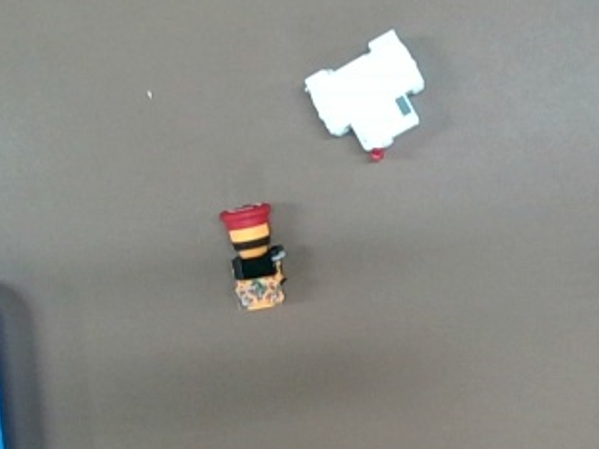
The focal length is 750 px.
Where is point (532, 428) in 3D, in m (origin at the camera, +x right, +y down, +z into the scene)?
(0.185, 0.162, 0.562)

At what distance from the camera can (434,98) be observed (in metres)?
0.557

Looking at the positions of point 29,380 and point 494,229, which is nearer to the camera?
point 494,229

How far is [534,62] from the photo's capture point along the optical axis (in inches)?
21.28

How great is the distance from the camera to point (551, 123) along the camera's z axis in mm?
541

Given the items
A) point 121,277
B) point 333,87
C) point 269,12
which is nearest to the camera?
point 333,87

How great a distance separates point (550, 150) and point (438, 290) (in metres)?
0.137

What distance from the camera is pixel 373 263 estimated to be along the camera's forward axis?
57.6 cm

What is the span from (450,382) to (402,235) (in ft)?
0.404

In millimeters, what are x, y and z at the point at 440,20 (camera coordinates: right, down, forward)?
(106, -152, 551)

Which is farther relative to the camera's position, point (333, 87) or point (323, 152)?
point (323, 152)

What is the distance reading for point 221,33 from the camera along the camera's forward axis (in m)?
0.583

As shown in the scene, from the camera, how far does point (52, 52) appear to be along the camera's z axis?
608 mm

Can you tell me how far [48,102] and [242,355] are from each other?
246mm

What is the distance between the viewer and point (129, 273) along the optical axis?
0.612 metres

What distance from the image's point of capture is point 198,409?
611 millimetres

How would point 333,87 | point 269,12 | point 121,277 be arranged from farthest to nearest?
point 121,277
point 269,12
point 333,87

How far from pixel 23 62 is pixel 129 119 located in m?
0.092

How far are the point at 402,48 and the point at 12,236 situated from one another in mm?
341

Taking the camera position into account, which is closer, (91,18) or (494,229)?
(494,229)

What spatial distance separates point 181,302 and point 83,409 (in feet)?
0.406

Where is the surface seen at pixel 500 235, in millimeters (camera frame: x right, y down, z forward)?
(154, 8, 556)

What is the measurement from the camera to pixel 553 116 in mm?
541
